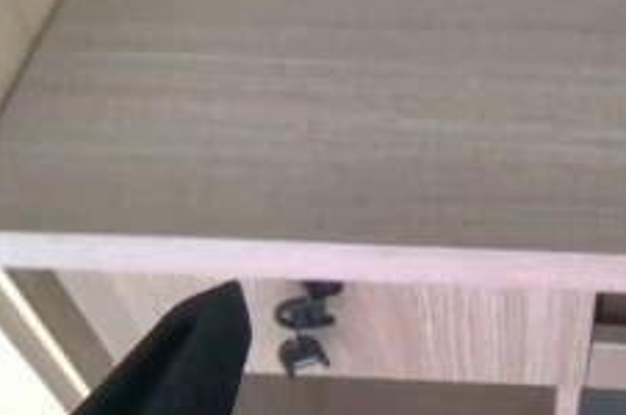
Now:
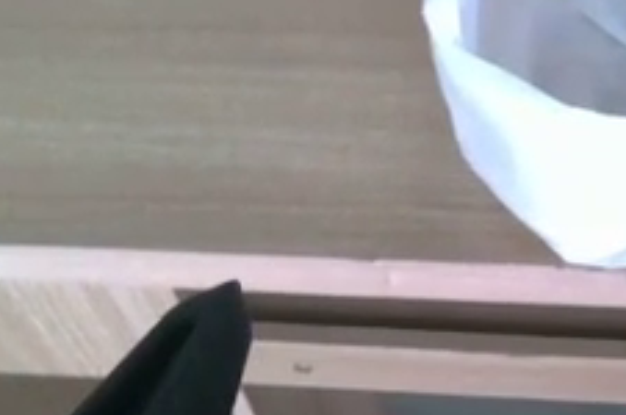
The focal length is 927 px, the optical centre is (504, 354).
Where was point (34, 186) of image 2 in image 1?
[480, 189]
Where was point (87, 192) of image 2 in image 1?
[535, 195]
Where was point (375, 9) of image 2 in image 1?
out of view
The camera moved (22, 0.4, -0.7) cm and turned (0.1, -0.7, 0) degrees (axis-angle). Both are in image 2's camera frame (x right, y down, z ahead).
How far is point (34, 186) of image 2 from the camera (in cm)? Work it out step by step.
Same point in image 1: (480, 189)
Lens distortion: small
With the camera's turn undone = (480, 189) rotated by (-0.1, 0.7, 0) degrees = (491, 191)
Parallax in x = 491 − 34 = 457 px
Pixels from centre = 491 − 504 = -13 px
Depth = (focal length × move right − pixels from centre × move ahead) ÷ parallax = (927 × 22 − (-13) × (-0.7)) ÷ 457 = (20394 − 9.1) ÷ 457 = 20384.9 ÷ 457 = 44.6 cm
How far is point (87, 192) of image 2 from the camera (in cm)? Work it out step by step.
Same point in image 1: (535, 195)
Lens distortion: small
With the camera's turn undone = (535, 195) rotated by (-0.1, 0.7, 0) degrees = (546, 197)
Parallax in x = 546 − 87 = 459 px
Pixels from centre = 546 − 504 = 42 px
Depth = (focal length × move right − pixels from centre × move ahead) ÷ parallax = (927 × 22 − 42 × (-0.7)) ÷ 459 = (20394 − (-29.4)) ÷ 459 = 20423.4 ÷ 459 = 44.5 cm
